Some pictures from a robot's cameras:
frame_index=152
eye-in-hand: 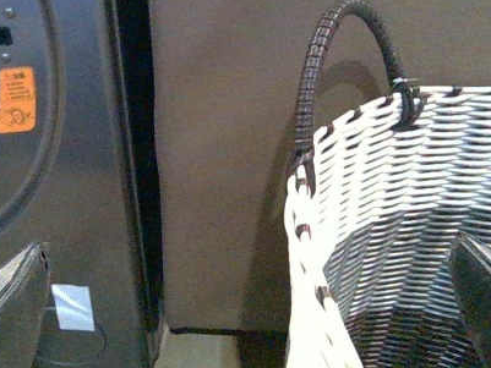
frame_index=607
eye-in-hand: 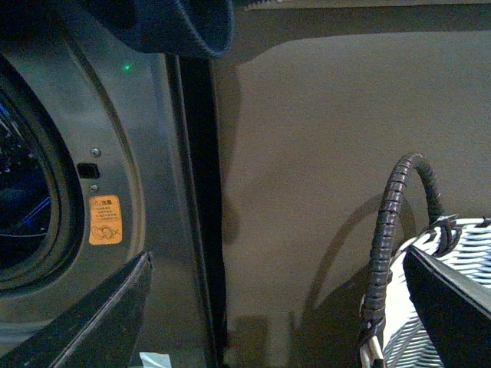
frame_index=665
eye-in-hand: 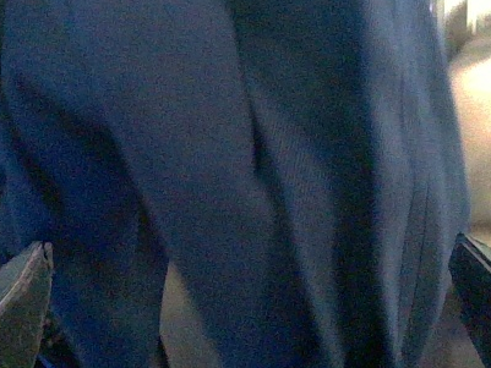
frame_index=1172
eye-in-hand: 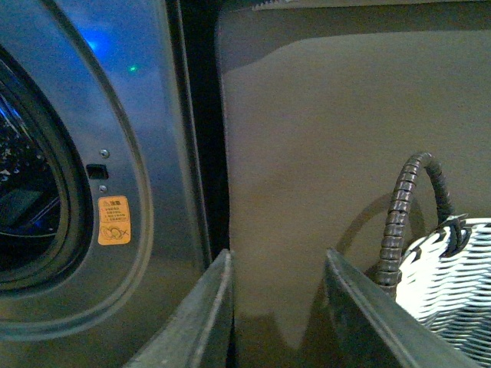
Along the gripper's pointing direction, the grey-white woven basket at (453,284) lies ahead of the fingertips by 5.3 inches.
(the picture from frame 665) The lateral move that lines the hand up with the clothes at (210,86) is 0.2 inches to the left.
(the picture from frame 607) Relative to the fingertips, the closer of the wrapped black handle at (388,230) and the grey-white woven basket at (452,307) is the grey-white woven basket.
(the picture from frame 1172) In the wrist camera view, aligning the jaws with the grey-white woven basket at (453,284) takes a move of 7.7 inches to the right and 6.4 inches down.
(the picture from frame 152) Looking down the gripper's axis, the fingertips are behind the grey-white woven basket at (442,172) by 10.9 inches.
